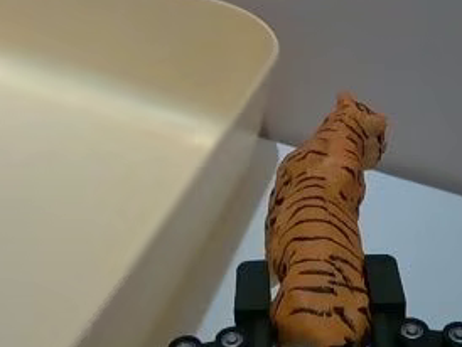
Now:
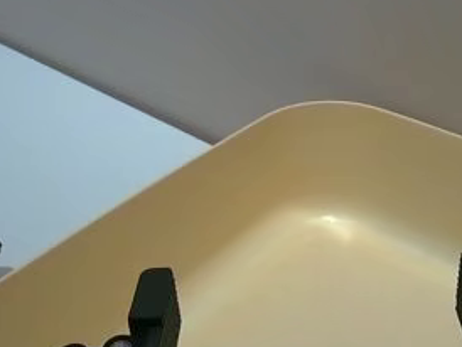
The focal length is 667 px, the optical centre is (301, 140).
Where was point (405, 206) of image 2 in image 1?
[24, 36]
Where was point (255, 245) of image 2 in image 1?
out of view
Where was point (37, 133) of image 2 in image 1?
out of view
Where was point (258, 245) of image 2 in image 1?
out of view
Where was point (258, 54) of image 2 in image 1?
out of view
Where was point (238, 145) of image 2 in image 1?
out of view
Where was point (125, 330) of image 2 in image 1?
out of view
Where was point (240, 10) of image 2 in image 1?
out of view
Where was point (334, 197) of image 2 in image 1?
out of view
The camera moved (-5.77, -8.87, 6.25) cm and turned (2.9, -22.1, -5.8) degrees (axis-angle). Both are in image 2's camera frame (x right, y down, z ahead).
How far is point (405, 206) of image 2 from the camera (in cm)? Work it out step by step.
Match in image 1: (24, 36)
Lens distortion: small
Without the rotation = (24, 36) rotated by (-2.9, 22.1, 5.8) degrees = (305, 64)
Shift in y = 64 − 206 = -142 px
Pixels from centre = 64 − 140 = -76 px
Depth = (focal length × move down − pixels from centre × move ahead) / shift = (667 × (-8.87) − (-76) × 6.25) / (-142) = (-5916.29 − (-475)) / (-142) = -5441.29 / (-142) = 38.3 cm
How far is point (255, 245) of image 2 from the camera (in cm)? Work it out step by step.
Match in image 1: out of view, so can't triangulate
Depth ≈ 38.3 cm
